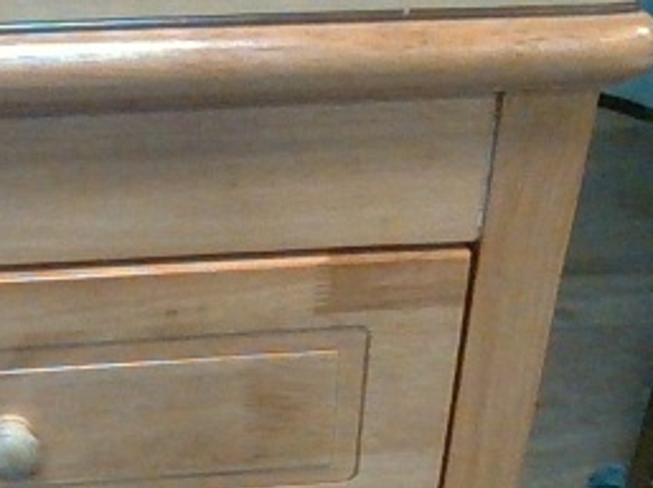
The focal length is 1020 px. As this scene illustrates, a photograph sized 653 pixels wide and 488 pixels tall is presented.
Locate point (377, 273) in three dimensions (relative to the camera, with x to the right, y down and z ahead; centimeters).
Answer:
(2.0, 1.2, 41.8)

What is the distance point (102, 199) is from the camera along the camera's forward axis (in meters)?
0.374

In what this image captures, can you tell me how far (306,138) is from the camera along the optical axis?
38.0 cm

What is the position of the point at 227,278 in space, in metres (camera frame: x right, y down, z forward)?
(-0.040, 0.014, 0.402)

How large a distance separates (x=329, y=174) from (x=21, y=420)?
0.165m

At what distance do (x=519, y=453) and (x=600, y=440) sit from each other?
1.797 feet

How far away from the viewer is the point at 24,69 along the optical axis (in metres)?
0.334

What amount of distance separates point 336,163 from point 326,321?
7.2 cm

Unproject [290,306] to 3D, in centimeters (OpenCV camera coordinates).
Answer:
(-1.5, 2.6, 41.6)

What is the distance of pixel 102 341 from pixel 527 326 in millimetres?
182

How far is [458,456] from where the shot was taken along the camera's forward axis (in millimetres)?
477

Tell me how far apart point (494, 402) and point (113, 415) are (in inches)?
6.76

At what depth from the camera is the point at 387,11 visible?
370 millimetres

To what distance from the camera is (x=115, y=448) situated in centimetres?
43.1

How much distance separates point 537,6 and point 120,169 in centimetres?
16.3

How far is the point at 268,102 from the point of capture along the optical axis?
366 mm

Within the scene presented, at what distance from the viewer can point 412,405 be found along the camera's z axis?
1.493 feet

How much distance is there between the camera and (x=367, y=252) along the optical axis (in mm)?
416
